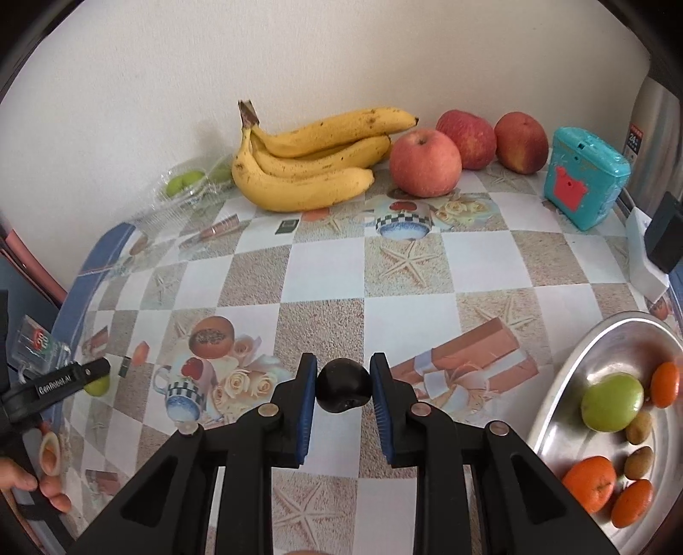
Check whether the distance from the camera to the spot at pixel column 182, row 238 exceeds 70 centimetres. no
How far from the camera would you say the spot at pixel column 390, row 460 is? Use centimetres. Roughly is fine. 6 centimetres
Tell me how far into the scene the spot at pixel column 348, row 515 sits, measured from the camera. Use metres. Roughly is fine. 0.11 metres
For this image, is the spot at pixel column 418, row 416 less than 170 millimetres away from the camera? yes
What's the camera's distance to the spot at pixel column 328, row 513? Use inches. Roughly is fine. 5 inches
